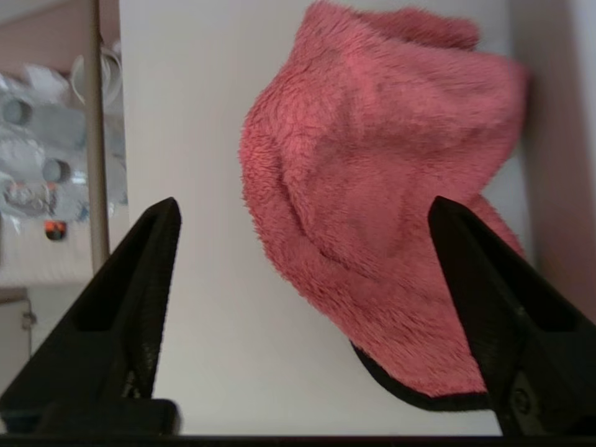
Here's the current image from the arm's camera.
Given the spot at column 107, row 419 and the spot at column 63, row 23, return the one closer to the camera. spot at column 107, row 419
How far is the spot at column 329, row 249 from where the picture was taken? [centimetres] 13.4
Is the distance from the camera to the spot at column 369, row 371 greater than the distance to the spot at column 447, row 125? yes
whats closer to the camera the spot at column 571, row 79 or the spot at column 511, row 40 spot at column 571, row 79
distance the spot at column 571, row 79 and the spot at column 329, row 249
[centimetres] 9.7
